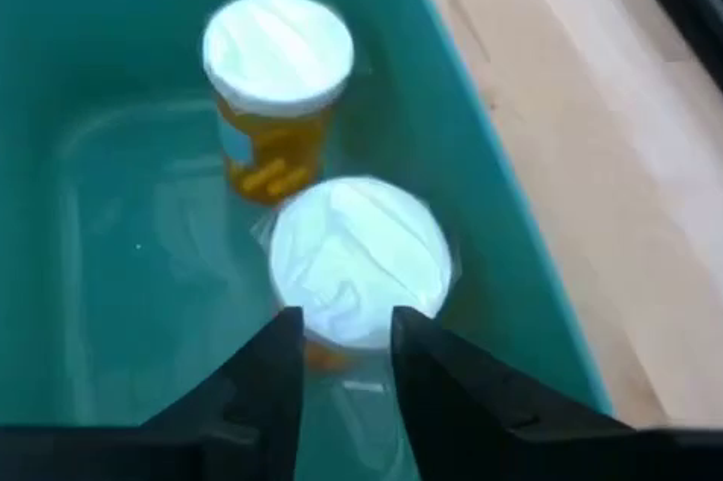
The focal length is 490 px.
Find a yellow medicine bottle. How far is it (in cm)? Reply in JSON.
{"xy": [277, 43], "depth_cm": 14.4}
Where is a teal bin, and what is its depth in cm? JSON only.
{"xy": [111, 296], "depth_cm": 17.8}
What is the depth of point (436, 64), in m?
0.14
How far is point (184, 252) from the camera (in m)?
0.19
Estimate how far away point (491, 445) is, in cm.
6.1
